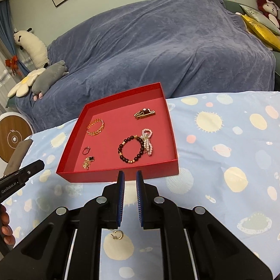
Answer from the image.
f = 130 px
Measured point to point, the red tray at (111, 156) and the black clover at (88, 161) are 61 millimeters apart.
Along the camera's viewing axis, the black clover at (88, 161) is 291 millimeters out.
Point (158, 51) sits 674 millimeters from the camera.
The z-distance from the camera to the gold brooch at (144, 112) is 325 millimeters.
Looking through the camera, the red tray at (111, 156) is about 284 millimeters away.
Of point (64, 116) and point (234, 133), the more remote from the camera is point (64, 116).
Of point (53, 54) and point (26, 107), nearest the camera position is point (26, 107).
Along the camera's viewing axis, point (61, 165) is 252 millimeters out.
